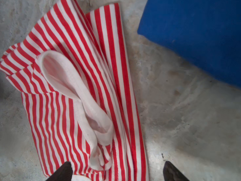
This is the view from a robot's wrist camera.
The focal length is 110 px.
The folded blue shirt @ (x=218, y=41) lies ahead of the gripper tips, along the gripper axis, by 2.2 cm.
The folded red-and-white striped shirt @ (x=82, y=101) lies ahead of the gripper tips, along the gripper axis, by 4.9 cm.
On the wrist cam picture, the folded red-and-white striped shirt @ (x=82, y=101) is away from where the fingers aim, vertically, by 3.6 cm up.
